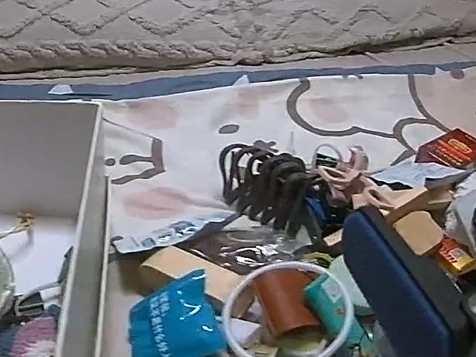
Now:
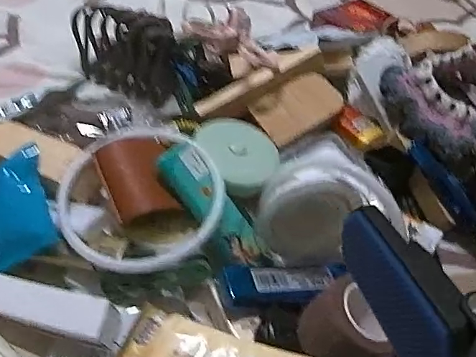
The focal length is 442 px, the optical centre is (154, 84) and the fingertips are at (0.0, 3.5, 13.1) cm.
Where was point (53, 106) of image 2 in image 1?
[210, 236]
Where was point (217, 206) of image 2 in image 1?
[347, 323]
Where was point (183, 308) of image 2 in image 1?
out of view
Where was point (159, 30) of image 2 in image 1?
[300, 174]
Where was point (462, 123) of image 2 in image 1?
out of view
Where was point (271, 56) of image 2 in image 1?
[386, 194]
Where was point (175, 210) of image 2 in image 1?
[315, 326]
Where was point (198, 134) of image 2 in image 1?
[331, 265]
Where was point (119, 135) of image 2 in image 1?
[271, 265]
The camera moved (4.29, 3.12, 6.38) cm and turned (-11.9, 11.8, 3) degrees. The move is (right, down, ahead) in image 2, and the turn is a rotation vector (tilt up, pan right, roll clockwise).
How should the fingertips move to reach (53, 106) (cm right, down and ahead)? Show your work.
Same point in image 1: (210, 236)
Lens distortion: too large to triangulate
Depth by eye: about 26.3 cm
Right of the camera = (x - centre x) * depth / focal length = (53 - 154) * 26.3 / 442 = -6.0 cm
Down from the camera = (y - centre y) * depth / focal length = (106 - 84) * 26.3 / 442 = 1.3 cm
Offset = (right, down, depth) - fingertips = (-6.0, 1.3, 26.3) - (0.0, 3.5, 13.1) = (-6.0, -2.2, 13.2) cm
Between the fingers? no
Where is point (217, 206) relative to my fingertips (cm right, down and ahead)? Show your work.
Same point in image 1: (347, 323)
Lens distortion: too large to triangulate
Depth by eye: about 19.4 cm
Right of the camera: about 2.8 cm
Down from the camera: about 5.6 cm
Offset = (right, down, depth) - fingertips = (2.8, 5.6, 19.4) - (0.0, 3.5, 13.1) = (2.8, 2.1, 6.3) cm
Between the fingers? no
